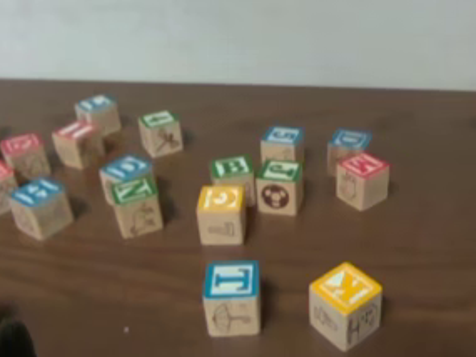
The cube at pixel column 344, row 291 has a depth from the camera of 30.0 centimeters.
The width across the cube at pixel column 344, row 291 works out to 4.2 centimeters.
